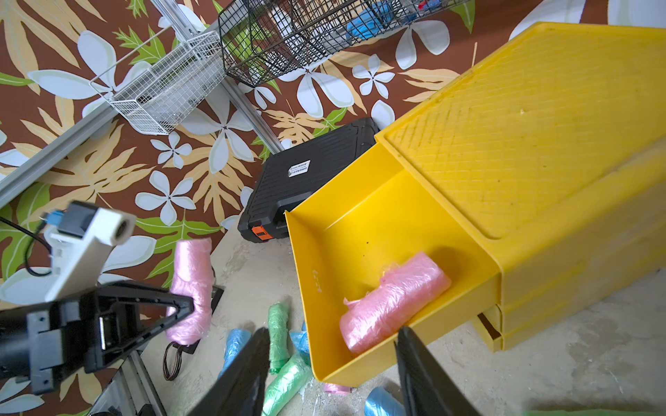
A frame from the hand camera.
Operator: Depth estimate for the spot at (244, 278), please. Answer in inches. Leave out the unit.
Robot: 23.3
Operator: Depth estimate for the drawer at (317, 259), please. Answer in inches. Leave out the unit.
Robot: 11.3
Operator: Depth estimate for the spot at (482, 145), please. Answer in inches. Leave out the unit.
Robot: 7.8
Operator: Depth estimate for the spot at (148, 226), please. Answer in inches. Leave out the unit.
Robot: 25.4
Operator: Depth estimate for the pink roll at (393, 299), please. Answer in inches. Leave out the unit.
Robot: 7.8
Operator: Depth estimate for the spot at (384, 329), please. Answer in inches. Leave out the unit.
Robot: 7.6
